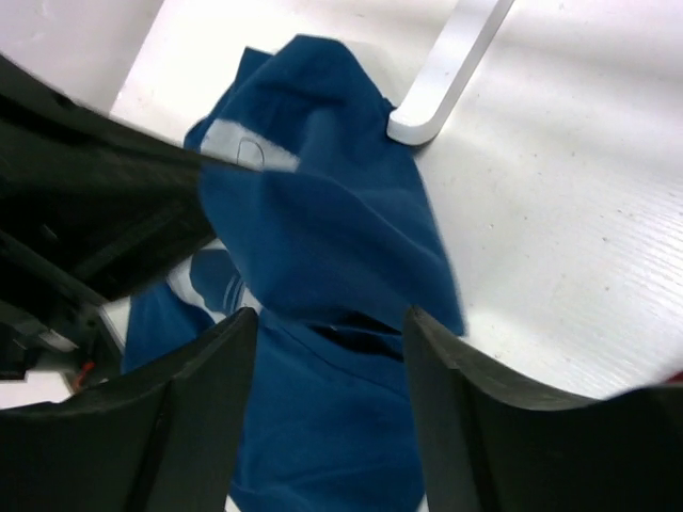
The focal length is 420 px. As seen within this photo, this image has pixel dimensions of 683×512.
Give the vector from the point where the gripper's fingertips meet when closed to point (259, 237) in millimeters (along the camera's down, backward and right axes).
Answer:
(-27, -5, -25)

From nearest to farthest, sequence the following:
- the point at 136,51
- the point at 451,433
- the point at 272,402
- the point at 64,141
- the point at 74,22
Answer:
the point at 451,433 < the point at 64,141 < the point at 272,402 < the point at 74,22 < the point at 136,51

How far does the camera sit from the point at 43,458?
1.93 inches

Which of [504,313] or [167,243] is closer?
[167,243]

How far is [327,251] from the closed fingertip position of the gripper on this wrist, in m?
0.027

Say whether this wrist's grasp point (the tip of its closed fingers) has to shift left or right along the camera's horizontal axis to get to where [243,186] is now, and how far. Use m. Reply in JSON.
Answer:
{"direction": "left", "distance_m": 0.032}

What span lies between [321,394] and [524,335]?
0.446ft

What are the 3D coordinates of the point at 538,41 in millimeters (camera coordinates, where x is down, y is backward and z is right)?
(-147, -281, 131)

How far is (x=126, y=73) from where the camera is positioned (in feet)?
2.236

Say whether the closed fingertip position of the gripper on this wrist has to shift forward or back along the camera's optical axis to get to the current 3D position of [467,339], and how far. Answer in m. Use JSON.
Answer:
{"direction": "forward", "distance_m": 0.119}

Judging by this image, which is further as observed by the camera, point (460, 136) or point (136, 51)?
point (136, 51)

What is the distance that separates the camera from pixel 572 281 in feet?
0.791

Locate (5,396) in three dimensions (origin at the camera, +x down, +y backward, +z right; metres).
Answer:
(0.213, -0.647, -0.524)

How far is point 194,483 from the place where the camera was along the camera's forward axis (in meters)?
0.088

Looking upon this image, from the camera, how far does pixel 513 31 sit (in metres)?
0.293

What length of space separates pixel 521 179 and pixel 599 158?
4.4 cm

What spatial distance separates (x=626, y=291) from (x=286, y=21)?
1.328ft

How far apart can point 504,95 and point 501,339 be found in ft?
0.542

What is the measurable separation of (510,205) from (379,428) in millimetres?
166

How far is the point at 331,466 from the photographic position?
0.279 meters

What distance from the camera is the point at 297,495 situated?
289 mm

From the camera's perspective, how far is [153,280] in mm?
175

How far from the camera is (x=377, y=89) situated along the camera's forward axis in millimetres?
318

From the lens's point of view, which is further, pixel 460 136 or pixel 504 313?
pixel 460 136

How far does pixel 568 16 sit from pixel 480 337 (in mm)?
218

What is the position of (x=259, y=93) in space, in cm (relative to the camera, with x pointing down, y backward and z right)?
(-13.1, -33.2, -6.6)

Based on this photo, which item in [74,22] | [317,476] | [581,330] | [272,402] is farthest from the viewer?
[74,22]
